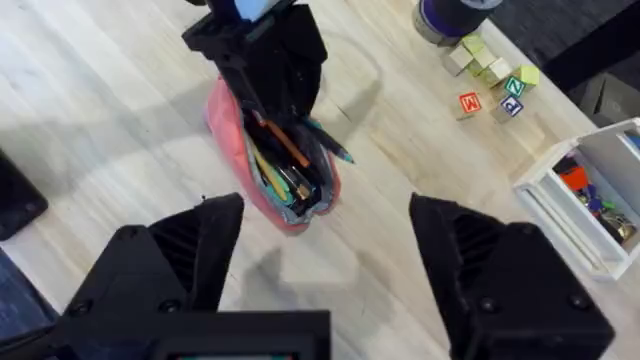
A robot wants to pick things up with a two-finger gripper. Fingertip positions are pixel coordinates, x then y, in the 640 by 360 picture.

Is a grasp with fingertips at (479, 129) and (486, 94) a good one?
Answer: No

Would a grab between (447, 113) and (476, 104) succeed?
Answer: Yes

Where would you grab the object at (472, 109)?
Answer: [[460, 126], [467, 91]]

